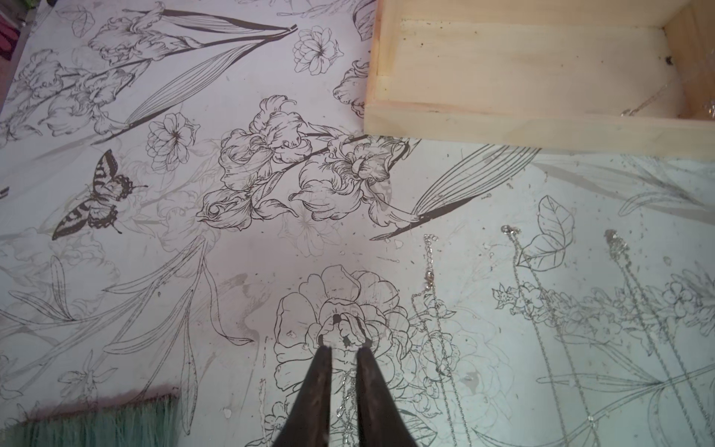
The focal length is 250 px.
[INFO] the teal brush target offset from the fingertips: left: 5.7 inches, down: 4.4 inches, forward: 1.3 inches
